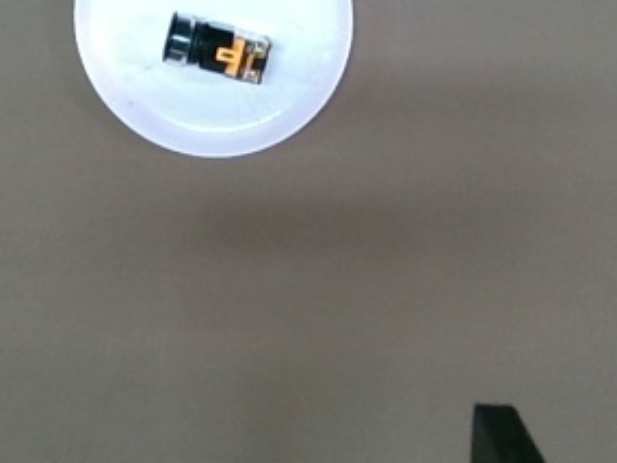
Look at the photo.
Q: Estimate depth: the spot at pixel (198, 40).
A: about 530 millimeters
Q: Distance from camera to the spot at pixel (156, 342): does it exceed 1000 millimeters?
A: no
Q: Judging from the image, how far is the spot at pixel (488, 107) from the spot at pixel (609, 364)?
A: about 224 millimeters
Q: How far from the spot at pixel (258, 384) is the spot at pixel (414, 438)?
A: about 129 millimeters
Q: Tell me if the spot at pixel (609, 364) is nearer to the camera than 300 millimeters.
A: no
Q: Tell me the distance from the camera to the spot at pixel (488, 107).
A: about 584 millimeters
Q: the depth at the spot at pixel (414, 438)?
A: about 677 millimeters
